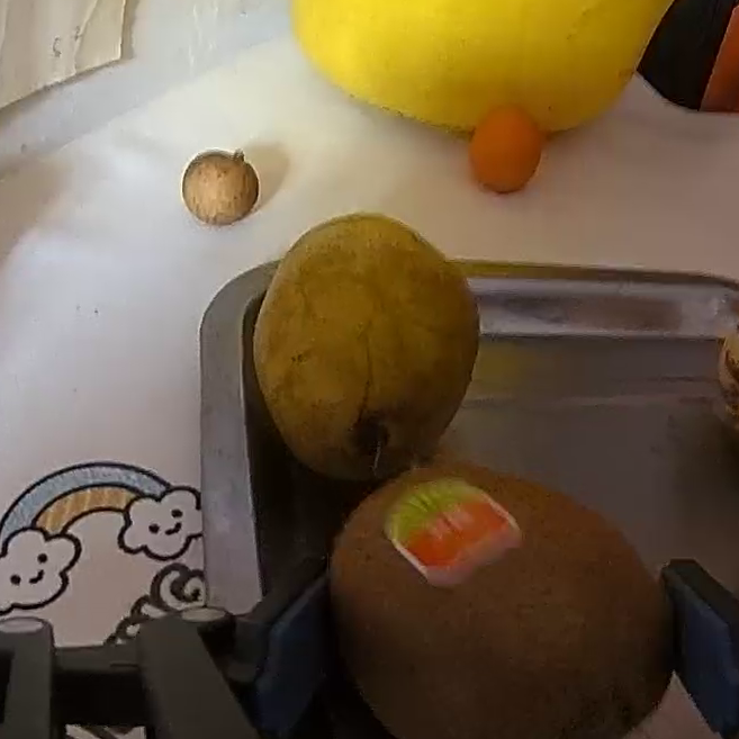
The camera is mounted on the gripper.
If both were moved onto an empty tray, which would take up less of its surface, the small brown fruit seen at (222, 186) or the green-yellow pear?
the small brown fruit
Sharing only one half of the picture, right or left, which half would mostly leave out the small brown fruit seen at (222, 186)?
right
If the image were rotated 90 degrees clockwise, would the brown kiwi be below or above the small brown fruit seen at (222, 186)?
below
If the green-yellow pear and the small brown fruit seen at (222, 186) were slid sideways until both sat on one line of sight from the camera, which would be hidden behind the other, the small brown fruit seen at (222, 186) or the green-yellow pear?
the small brown fruit
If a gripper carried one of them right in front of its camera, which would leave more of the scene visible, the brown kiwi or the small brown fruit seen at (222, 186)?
the small brown fruit
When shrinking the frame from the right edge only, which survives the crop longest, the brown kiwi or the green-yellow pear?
the green-yellow pear
